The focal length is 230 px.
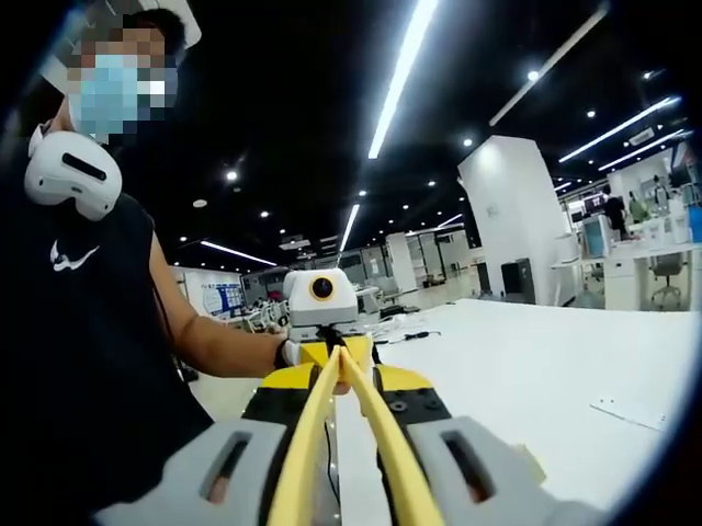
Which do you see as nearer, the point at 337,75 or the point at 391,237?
the point at 337,75

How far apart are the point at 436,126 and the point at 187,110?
2798 mm

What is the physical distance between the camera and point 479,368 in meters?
0.659

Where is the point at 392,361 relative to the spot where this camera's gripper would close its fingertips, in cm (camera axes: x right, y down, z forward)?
(19.6, 39.0, 86.8)

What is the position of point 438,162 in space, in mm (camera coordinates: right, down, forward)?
(1450, -1645, 3239)

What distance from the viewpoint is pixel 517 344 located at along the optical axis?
704 mm

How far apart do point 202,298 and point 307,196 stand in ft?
12.646

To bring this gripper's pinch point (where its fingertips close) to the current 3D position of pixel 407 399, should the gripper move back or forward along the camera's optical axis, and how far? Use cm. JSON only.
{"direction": "back", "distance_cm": 5.3}

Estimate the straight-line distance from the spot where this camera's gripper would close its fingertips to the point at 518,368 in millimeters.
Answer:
746

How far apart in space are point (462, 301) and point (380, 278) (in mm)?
3755

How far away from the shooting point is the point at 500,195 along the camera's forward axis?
8.306ft

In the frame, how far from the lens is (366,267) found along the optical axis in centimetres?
556.1

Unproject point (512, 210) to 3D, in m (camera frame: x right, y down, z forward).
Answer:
(2.139, -0.706, 2.377)

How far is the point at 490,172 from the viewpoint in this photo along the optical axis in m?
2.591

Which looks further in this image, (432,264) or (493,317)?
(432,264)

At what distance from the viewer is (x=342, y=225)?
16.788 feet

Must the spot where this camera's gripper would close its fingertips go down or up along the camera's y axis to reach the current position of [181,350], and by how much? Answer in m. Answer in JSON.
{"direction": "down", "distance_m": 0.090}

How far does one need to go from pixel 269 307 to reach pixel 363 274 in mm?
3075

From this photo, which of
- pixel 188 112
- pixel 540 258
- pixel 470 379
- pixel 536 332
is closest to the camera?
pixel 470 379

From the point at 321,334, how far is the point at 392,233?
537.9 cm

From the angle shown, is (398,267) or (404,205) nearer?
(404,205)

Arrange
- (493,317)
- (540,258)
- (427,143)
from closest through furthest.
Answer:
(493,317) < (540,258) < (427,143)

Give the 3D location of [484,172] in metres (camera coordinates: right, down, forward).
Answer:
(1.974, -1.342, 2.722)

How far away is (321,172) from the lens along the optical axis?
312.1 centimetres

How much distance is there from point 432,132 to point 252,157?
2.291 metres

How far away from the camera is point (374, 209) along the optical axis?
15.693 feet

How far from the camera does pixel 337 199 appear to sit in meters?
4.035
